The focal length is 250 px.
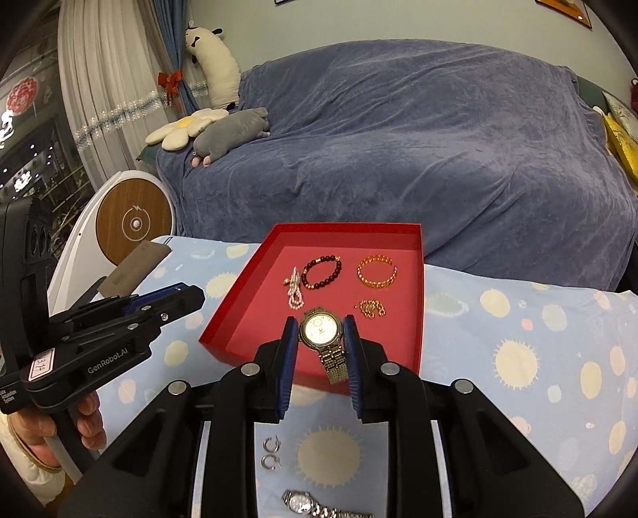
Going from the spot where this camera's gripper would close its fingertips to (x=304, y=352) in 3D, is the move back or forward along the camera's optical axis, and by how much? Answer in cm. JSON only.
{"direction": "forward", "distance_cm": 14.5}

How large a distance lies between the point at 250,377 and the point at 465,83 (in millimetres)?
1223

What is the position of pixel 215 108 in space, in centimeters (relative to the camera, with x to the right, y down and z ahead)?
(-76.3, -109.7, 143.7)

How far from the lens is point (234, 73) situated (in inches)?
51.69

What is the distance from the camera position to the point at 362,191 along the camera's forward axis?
0.739 metres

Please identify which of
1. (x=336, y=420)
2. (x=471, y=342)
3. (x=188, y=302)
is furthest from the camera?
(x=471, y=342)

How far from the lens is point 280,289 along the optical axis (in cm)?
36.3

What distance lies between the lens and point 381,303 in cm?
30.3

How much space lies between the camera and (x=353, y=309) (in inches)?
12.18

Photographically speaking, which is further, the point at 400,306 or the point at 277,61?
the point at 277,61

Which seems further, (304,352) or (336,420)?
(304,352)

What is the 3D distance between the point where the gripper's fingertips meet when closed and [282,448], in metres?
0.169

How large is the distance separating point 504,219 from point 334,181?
21.74 inches

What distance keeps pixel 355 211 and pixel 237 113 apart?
881mm

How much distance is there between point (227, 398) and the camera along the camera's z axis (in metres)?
0.063

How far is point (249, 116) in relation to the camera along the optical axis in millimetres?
1095

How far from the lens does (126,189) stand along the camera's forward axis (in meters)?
0.851

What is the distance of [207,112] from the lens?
115.8 cm

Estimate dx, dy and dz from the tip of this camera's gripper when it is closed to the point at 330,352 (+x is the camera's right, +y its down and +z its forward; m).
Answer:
(0.004, 0.010, -0.013)

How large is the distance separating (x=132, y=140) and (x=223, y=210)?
90.9 centimetres

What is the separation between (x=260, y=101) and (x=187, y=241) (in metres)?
1.162

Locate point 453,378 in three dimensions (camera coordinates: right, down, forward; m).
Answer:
(0.141, 0.127, 0.209)

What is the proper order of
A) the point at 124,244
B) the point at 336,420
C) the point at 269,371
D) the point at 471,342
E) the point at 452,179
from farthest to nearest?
the point at 124,244, the point at 452,179, the point at 471,342, the point at 336,420, the point at 269,371

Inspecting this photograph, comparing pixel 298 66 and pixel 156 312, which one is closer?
pixel 156 312

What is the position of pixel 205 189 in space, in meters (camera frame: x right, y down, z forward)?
(-0.521, -0.319, 1.008)

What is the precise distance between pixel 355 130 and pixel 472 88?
592mm

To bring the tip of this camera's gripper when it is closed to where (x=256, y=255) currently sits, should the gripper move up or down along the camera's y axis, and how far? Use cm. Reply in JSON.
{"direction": "up", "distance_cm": 4.1}
